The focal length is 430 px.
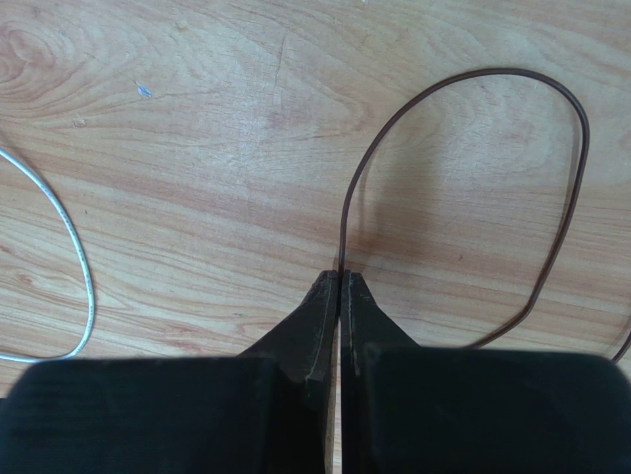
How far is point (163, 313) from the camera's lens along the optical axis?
0.581 ft

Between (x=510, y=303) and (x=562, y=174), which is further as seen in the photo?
(x=510, y=303)

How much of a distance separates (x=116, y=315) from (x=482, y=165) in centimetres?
15.5

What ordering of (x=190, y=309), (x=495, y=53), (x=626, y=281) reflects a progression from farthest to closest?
(x=190, y=309), (x=626, y=281), (x=495, y=53)

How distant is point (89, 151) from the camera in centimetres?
15.3

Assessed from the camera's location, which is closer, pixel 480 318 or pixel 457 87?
pixel 457 87

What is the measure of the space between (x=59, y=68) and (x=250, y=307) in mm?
105

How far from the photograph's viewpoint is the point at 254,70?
0.434ft

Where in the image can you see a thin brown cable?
(476, 74)

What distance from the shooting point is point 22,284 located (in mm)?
183

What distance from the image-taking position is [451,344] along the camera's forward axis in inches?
6.34

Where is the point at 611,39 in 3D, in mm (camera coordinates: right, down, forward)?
(83, -55, 113)

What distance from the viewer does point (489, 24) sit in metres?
0.116

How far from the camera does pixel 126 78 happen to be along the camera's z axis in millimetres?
140

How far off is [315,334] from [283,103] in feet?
0.256

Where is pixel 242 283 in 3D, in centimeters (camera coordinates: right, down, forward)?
(-2.8, 1.8, 16.5)

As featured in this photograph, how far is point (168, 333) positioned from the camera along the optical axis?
0.181m

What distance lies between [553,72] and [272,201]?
96 mm
